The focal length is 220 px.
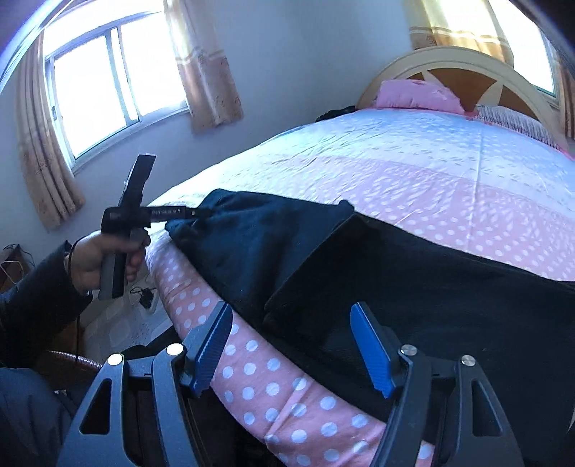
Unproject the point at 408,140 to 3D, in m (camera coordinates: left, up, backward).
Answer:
(-0.306, 0.269, -0.459)

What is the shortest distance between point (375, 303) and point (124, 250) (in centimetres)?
30.5

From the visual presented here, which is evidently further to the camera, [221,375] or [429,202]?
[429,202]

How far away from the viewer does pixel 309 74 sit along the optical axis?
1673 millimetres

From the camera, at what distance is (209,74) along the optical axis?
103.2 cm

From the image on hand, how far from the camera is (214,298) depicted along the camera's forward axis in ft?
0.669

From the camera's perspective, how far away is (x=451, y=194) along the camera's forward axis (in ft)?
0.807

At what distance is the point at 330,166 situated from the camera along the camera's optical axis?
1.334 ft

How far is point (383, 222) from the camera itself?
7.98 inches

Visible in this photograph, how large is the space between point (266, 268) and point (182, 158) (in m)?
1.384

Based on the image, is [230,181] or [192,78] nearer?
[230,181]

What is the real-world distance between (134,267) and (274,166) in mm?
362

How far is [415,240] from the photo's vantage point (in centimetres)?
17.6

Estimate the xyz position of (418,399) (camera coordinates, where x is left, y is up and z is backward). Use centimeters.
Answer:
(-3.9, -4.7, -4.6)

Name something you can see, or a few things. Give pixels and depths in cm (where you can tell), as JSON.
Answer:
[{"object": "pink pillow", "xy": [413, 93], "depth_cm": 93.5}, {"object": "sheet", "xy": [273, 388], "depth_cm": 12.6}, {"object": "striped pillow", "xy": [518, 122]}, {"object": "cream headboard", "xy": [449, 59]}]

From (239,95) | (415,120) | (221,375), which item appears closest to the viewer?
(221,375)

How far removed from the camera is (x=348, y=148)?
481mm

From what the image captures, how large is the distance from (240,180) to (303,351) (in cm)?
40.8
